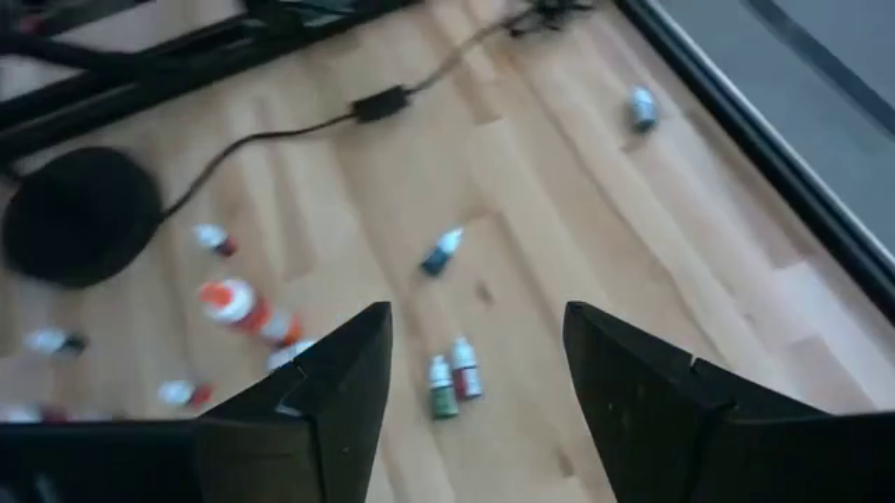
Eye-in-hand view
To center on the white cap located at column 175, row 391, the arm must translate left.
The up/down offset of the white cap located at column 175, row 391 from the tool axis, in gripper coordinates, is 17.2 cm down.
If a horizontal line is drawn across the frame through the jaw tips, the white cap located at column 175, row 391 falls below it.
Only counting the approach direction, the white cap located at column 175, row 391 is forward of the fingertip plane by 19.5 cm.
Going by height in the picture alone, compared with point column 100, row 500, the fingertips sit higher.
